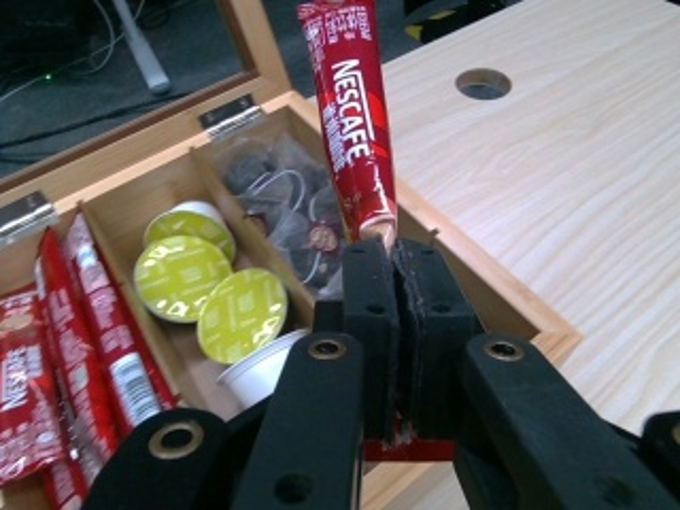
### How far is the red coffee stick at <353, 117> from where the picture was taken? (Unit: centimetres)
13.9cm

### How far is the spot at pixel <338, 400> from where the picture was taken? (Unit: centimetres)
6.1cm

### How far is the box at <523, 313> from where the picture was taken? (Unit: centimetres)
19.5cm

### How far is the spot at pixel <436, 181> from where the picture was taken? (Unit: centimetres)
34.5cm

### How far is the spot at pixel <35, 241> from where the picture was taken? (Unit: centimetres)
25.5cm

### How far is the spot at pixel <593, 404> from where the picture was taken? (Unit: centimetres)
24.1cm

